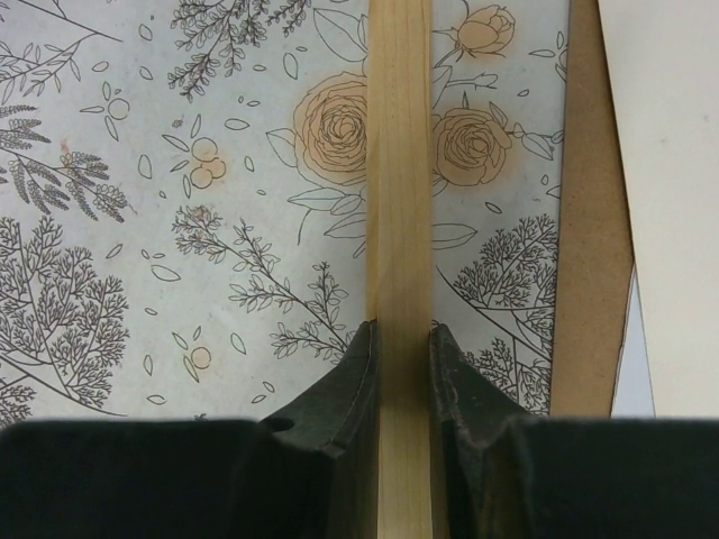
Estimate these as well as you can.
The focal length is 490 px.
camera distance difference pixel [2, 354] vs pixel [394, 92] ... 0.037 m
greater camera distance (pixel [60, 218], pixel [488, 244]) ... pixel [60, 218]
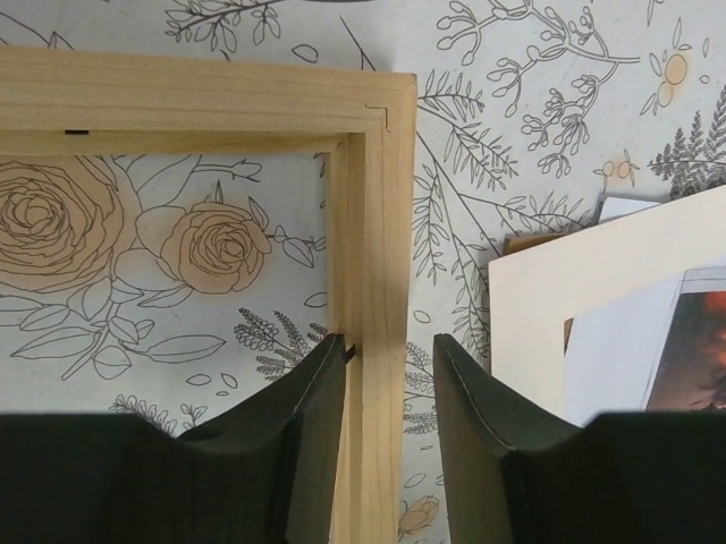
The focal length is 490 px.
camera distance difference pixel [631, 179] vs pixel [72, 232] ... 0.068 m
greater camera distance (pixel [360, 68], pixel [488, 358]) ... pixel [488, 358]
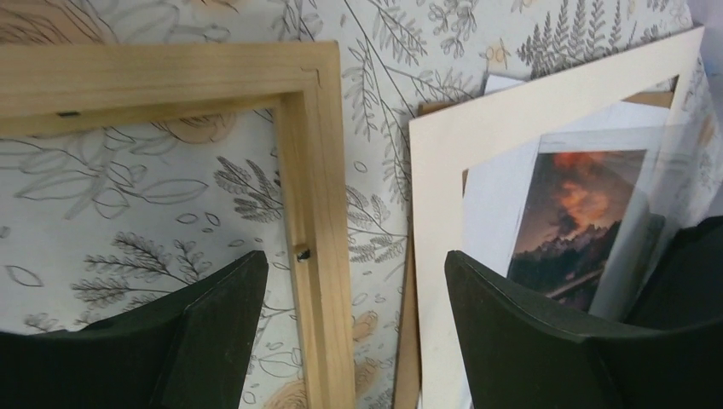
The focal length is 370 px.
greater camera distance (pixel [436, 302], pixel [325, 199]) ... pixel [436, 302]
